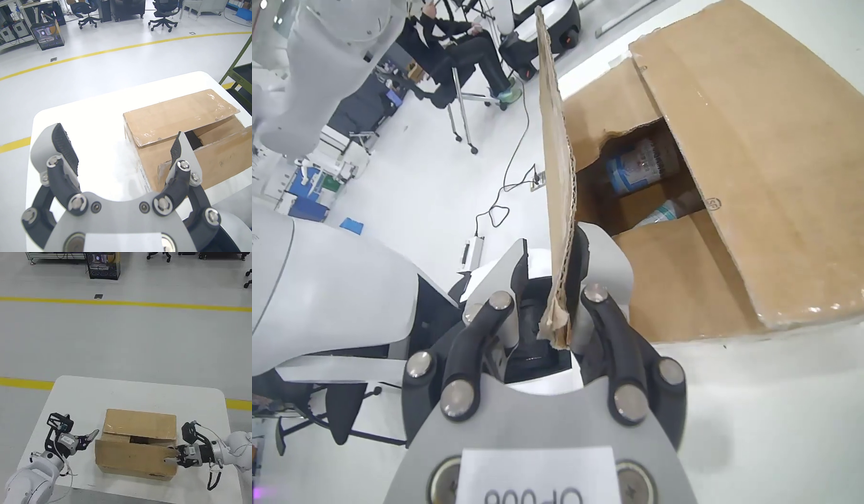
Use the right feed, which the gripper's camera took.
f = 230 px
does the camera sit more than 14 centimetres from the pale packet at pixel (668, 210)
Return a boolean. true
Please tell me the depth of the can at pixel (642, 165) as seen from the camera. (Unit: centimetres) 30.1 centimetres
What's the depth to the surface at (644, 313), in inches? 6.3 inches
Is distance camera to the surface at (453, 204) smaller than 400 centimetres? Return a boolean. true
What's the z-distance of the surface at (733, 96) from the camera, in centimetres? 16.2 centimetres
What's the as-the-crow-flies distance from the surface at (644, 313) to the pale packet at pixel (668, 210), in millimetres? 181 millimetres
